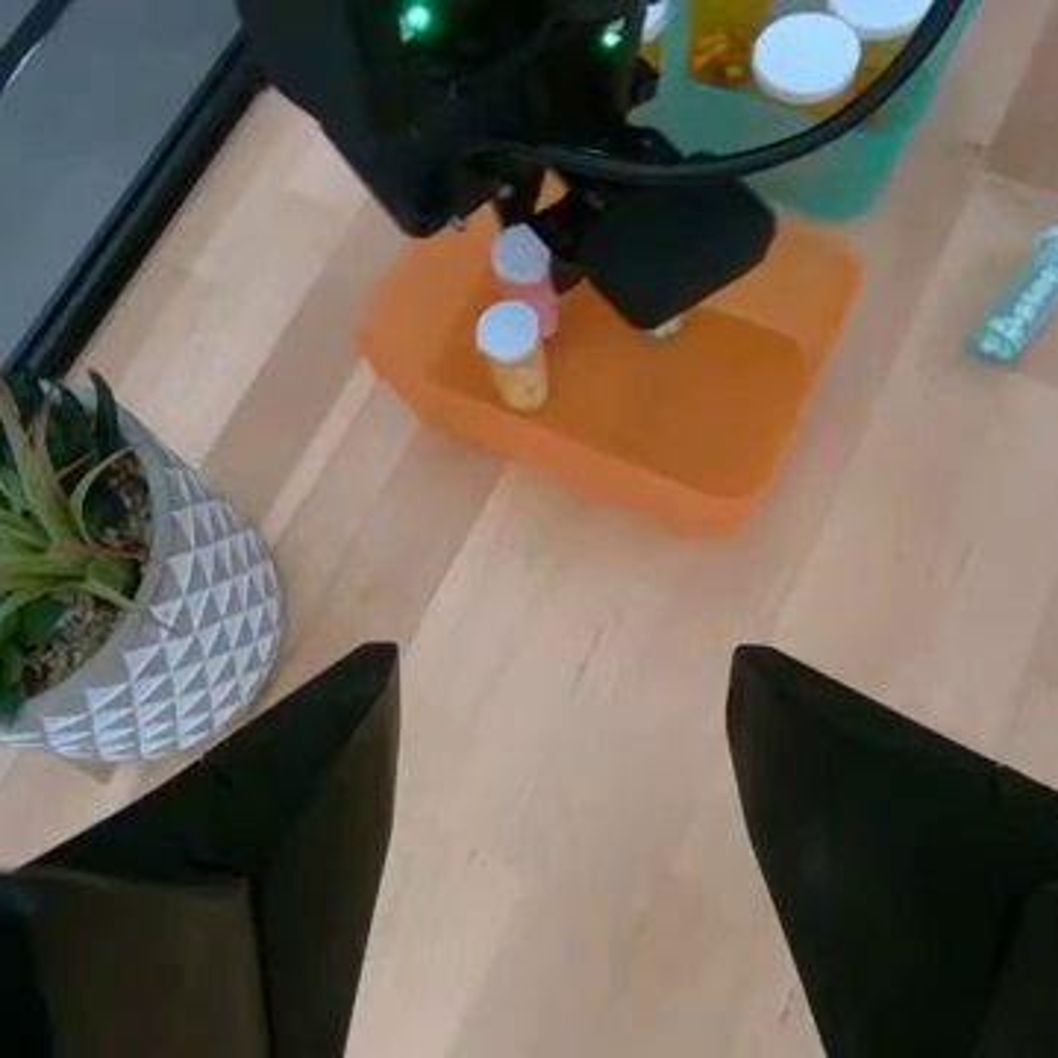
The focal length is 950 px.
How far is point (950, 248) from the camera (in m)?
0.45
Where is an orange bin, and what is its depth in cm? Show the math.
Location: (659, 436)
Edge pixels: (402, 256), (807, 398)
Size in the image = √((807 - 402)² + (398 - 256)²) = 429 px
Physical size ≈ 19.7 cm
Distance from the camera = focal length × physical size / size in the image = 950 × 19.7 / 429 = 43.6 cm
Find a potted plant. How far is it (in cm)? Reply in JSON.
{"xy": [39, 574], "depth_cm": 30.1}
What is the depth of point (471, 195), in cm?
30.6
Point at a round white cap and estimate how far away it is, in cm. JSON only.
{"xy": [515, 263], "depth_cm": 41.2}
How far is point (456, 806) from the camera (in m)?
0.40
